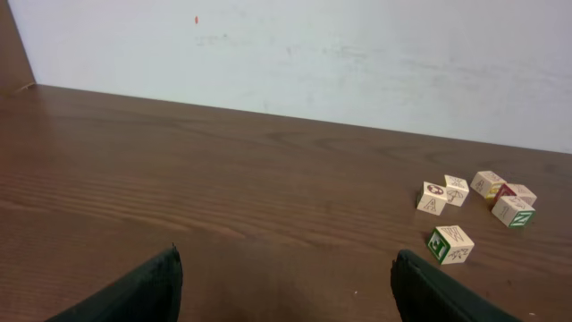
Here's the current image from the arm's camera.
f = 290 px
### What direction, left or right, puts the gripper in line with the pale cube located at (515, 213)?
Right

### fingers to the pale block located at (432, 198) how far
34.3 centimetres

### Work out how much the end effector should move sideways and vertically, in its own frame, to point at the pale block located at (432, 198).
19.0 centimetres to the right, 13.8 centimetres down

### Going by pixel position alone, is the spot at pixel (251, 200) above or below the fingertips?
Above

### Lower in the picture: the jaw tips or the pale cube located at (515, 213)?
The jaw tips

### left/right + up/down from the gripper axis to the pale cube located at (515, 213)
29.7 centimetres to the right, 15.4 centimetres down

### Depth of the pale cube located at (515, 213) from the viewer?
37.6 centimetres

